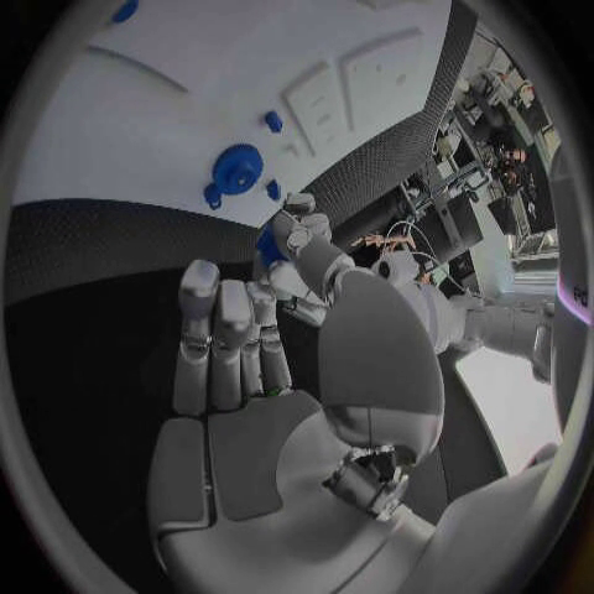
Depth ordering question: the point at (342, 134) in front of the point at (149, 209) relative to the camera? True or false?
false
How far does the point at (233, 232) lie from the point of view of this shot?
308 millimeters
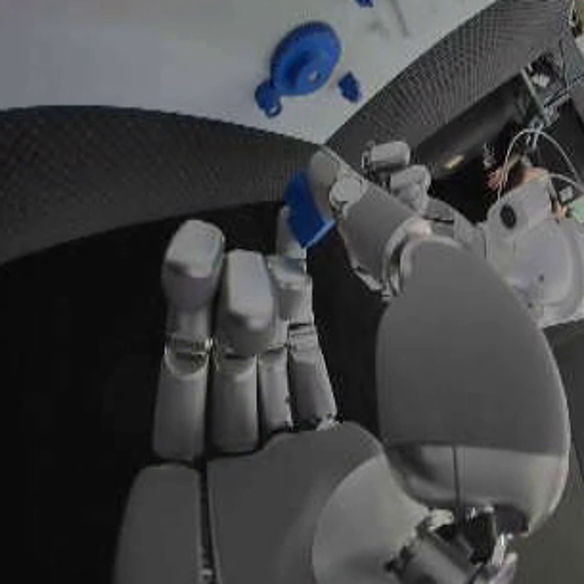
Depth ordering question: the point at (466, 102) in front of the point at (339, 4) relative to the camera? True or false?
false
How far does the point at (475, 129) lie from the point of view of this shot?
1029 millimeters
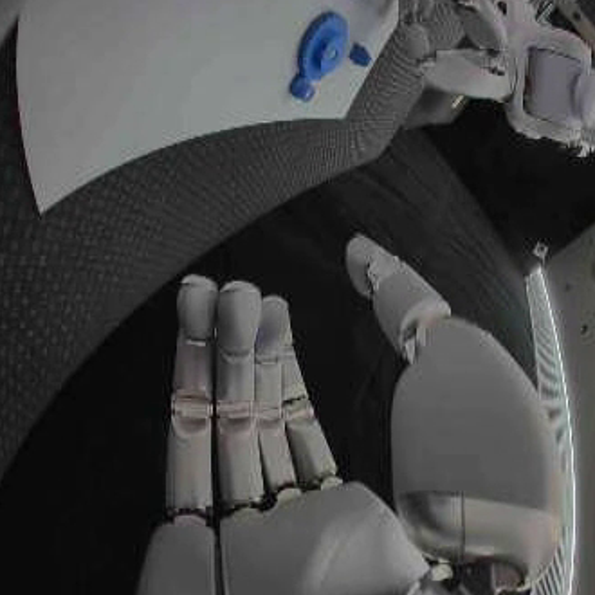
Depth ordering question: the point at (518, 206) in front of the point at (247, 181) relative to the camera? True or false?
false
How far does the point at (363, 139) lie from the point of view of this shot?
512 millimeters
